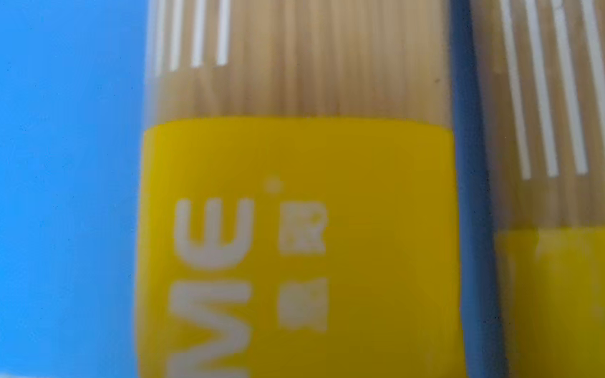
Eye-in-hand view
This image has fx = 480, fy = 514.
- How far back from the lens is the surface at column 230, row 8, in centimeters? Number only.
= 10.6
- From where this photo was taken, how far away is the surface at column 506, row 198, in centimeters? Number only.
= 11.4
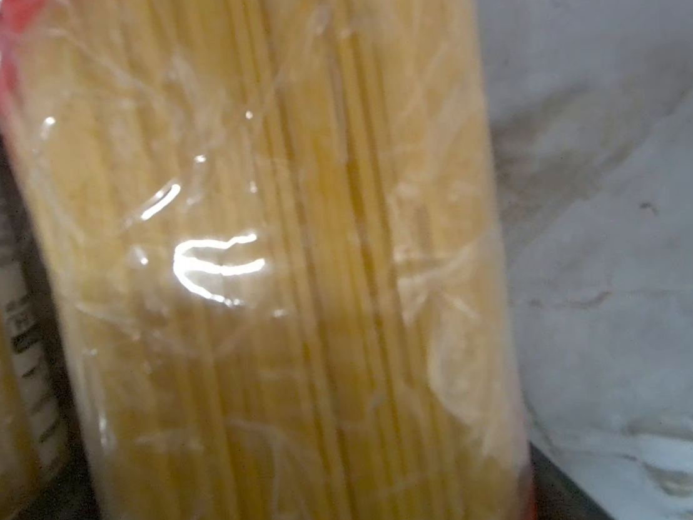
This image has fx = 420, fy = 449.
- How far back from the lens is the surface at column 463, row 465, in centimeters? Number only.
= 7.0
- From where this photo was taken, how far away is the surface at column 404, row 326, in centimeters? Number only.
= 6.4
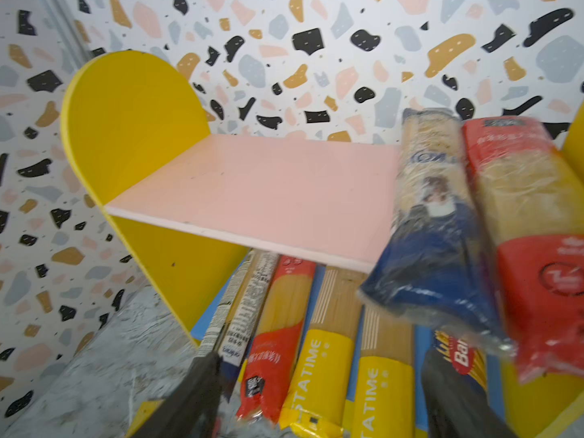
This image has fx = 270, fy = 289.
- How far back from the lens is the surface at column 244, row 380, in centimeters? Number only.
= 39.6
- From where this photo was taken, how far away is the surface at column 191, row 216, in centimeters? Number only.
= 30.1
